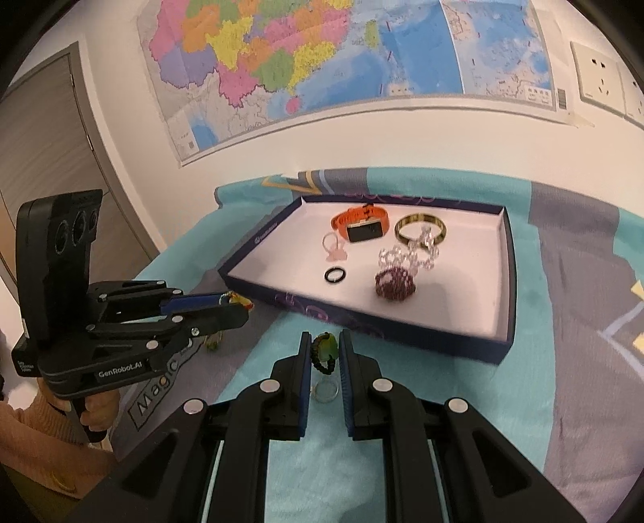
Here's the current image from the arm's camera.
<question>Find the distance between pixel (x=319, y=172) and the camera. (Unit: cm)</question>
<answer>about 41.2 cm</answer>
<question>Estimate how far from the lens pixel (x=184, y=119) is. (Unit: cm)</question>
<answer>about 49.3 cm</answer>
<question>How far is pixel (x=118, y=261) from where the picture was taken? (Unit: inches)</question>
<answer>about 40.8 in</answer>
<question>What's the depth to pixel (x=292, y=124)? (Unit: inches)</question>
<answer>about 15.0 in</answer>
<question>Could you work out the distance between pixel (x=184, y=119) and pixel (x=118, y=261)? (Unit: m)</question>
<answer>about 1.007 m</answer>
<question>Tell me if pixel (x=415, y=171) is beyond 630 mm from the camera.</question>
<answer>no</answer>
